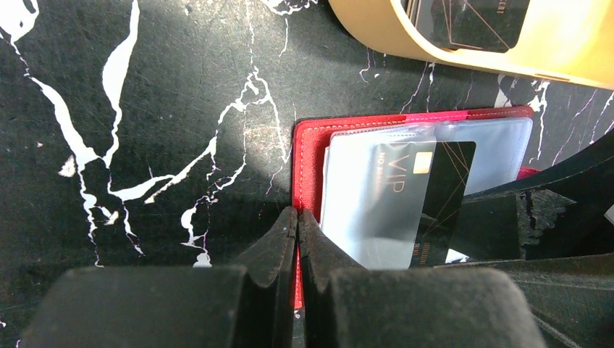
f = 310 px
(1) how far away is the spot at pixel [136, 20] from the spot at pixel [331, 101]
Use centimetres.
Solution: ~7.7 cm
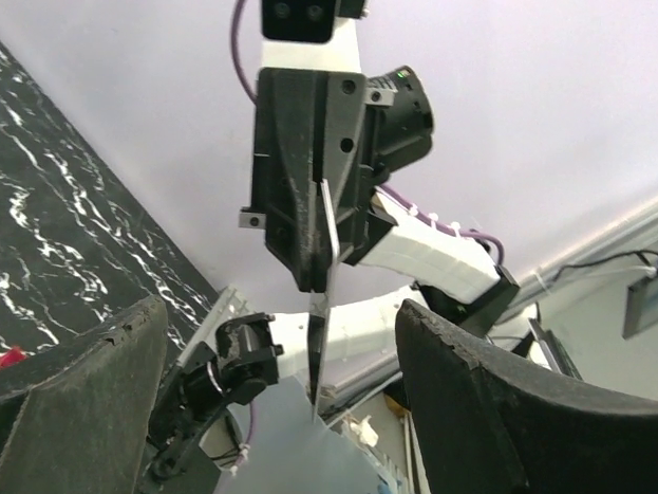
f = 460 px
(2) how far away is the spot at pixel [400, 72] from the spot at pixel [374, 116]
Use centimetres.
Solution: ~8.7 cm
